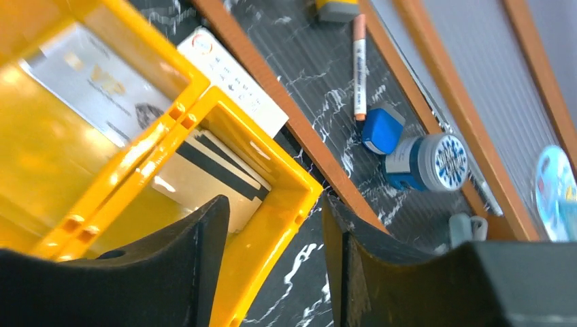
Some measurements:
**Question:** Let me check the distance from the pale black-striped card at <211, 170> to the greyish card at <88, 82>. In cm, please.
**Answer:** roughly 11.9 centimetres

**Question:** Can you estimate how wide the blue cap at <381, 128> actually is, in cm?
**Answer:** It measures about 4.8 centimetres.

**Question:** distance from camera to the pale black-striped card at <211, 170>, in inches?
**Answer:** Around 10.6 inches.

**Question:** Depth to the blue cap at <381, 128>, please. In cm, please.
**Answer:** Roughly 33.6 centimetres.

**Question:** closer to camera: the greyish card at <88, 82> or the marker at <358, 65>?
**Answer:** That would be the greyish card.

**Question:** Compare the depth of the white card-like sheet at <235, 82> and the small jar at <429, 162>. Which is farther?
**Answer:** It would be the small jar.

